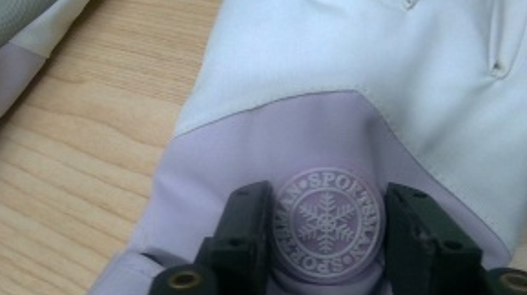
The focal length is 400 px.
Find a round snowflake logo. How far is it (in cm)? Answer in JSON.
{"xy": [327, 221], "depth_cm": 9.2}
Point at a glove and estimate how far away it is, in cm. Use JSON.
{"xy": [374, 84], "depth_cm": 10.2}
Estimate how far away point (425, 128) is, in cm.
10.5
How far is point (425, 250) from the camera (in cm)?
7.4
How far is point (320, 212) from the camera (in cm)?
9.2
